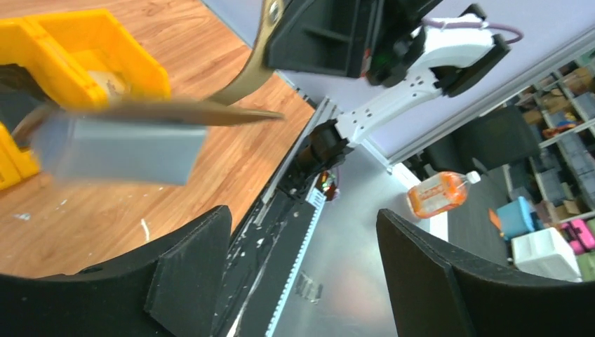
Camera distance of the spot at pixel 180,95 in inches?
23.5 in
How far is the spot at pixel 360,298 from where the picture was taken in inches?
25.0 in
I'd like the distance from the camera to the spot at pixel 278,55. Answer in inches.
5.8 in
Okay, the spot at pixel 38,67 versus the spot at pixel 416,273: which one's closer to the camera?
The spot at pixel 416,273
Could you check which is nearer to the camera, the spot at pixel 485,154 or the spot at pixel 302,301?
The spot at pixel 302,301
What is the distance between the spot at pixel 278,55 and the spot at pixel 302,301, measured point to point in inches?
19.4 in
